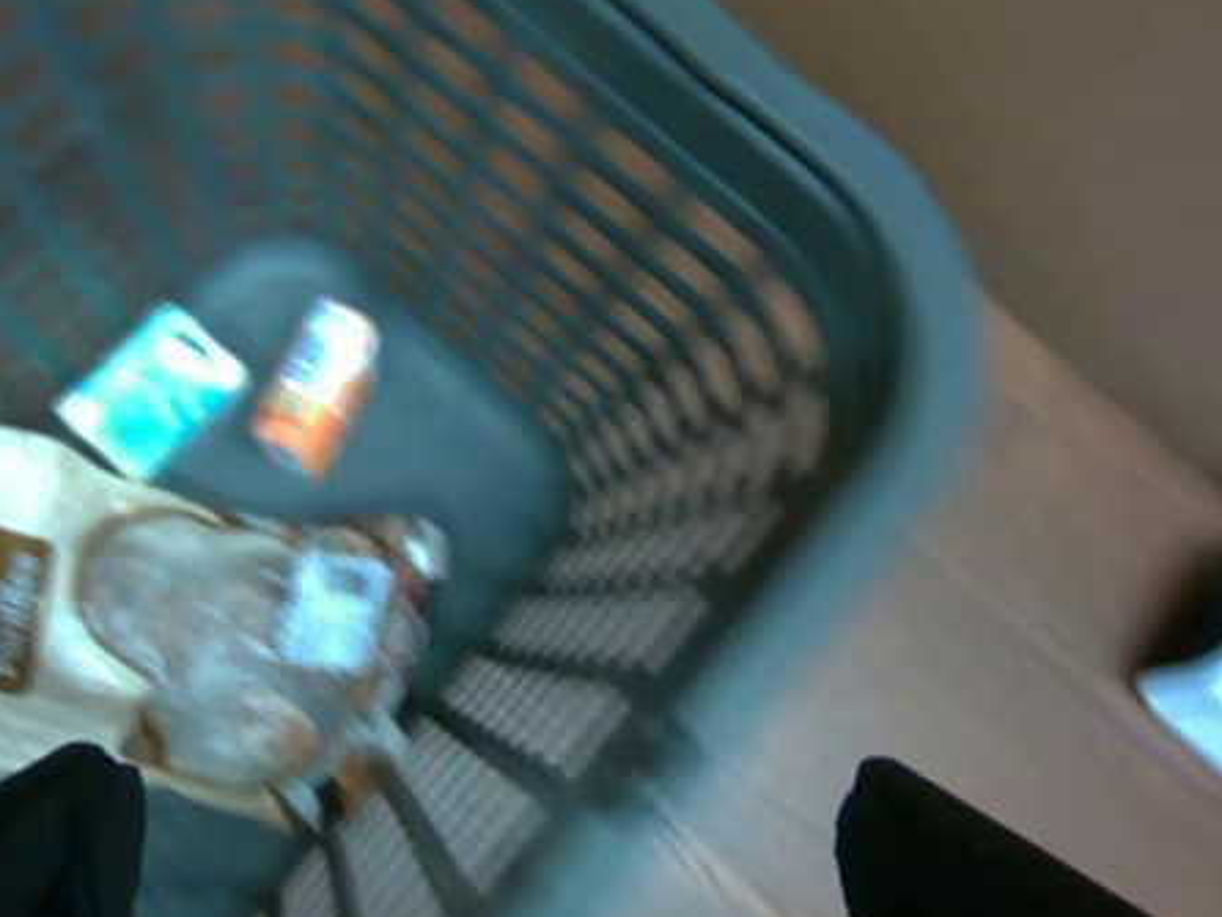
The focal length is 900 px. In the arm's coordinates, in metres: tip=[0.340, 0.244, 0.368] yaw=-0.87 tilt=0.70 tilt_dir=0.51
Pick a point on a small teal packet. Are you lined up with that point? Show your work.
Small teal packet: at (168, 380)
Where the gripper would land, going straight down: (365, 713)
Gap right in the picture ≈ -0.098 m
Gap up in the picture ≈ 0.152 m
Picture right, in the arm's axes = (cos(yaw), sin(yaw)) = (cos(-0.87), sin(-0.87)) = (0.645, -0.764)
Picture up, in the arm's axes = (-sin(yaw), cos(yaw)) = (0.764, 0.645)
Move = gap right · picture right + gap up · picture up = -0.098 · (0.645, -0.764) + 0.152 · (0.764, 0.645) = (0.053, 0.173) m
Target = tip + move = (0.340, 0.244) + (0.053, 0.173) = (0.393, 0.417) m
Length of the move = √(0.053² + 0.173²) = 0.181 m
Lined up (within 0.02 m)? 0.181 ≥ 0.02, so no
